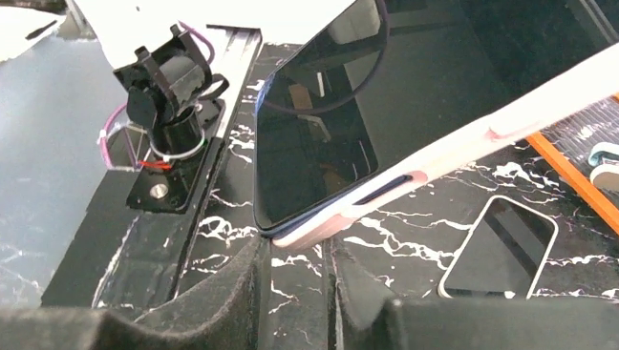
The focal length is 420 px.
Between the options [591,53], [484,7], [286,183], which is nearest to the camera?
[591,53]

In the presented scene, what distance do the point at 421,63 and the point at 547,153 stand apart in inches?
18.01

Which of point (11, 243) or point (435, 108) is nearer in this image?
point (435, 108)

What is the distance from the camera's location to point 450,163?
0.311ft

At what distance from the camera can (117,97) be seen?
0.60m

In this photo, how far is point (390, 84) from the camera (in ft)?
0.36

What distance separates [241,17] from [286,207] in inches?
25.20

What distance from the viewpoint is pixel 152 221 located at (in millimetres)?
455

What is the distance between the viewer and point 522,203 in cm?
46.3

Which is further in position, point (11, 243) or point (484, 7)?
point (11, 243)

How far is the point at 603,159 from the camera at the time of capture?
0.45 m

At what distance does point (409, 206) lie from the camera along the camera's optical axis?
46.3 cm

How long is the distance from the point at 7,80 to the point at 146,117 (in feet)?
1.17

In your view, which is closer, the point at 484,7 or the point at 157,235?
the point at 484,7

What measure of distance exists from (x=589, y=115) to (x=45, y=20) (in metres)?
0.88

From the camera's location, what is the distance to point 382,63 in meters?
0.12

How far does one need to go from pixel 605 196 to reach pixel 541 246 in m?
0.10

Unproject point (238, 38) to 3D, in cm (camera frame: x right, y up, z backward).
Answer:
(-12.0, 23.0, -70.9)

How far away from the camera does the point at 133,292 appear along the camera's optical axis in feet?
1.31

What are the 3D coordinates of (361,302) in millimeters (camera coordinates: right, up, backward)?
(10, -25, -79)

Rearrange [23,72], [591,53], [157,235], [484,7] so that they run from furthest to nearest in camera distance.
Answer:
1. [23,72]
2. [157,235]
3. [484,7]
4. [591,53]

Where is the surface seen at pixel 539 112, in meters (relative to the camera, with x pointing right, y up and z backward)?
(0.045, 0.012, -0.081)
